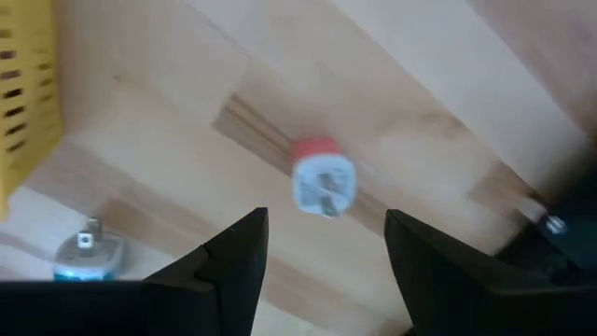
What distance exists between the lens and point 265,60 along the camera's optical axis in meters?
0.152

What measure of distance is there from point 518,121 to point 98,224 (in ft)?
0.838

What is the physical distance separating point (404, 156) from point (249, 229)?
121mm

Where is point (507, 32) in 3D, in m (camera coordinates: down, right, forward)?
(-0.071, 0.108, 0.155)

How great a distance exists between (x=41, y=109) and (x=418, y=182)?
0.197 m

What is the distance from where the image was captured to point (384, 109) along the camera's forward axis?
166mm

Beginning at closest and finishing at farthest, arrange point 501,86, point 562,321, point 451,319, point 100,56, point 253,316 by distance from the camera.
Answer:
point 562,321, point 451,319, point 253,316, point 100,56, point 501,86

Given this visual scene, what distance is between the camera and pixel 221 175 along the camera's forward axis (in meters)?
0.174

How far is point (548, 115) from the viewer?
0.175 metres

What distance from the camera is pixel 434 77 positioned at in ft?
0.529

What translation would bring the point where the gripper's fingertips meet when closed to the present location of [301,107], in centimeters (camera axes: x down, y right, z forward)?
(-5.2, -0.9, 5.3)

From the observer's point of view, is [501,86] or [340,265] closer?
[501,86]

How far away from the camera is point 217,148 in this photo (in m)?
0.168

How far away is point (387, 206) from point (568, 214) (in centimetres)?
11.1

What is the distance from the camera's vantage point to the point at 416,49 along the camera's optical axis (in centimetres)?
15.5

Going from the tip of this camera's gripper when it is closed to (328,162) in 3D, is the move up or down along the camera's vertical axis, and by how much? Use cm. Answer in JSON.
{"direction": "up", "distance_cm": 2.2}

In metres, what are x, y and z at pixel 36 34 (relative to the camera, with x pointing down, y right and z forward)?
(-0.056, -0.109, 0.124)

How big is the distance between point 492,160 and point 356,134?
3.44 inches

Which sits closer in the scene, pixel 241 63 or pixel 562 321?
pixel 562 321

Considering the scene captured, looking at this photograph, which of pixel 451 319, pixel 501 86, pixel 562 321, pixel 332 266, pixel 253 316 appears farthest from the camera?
pixel 332 266

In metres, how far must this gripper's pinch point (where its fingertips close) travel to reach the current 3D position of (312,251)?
0.097

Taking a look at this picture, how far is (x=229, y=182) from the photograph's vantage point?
176 millimetres

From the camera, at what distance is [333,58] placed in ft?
0.505

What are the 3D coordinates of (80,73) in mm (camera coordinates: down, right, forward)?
(-47, -107, 147)

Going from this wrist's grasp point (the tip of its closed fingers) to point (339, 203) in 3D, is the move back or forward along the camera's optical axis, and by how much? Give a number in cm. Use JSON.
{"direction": "forward", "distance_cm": 3.8}

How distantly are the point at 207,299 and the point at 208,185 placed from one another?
126mm
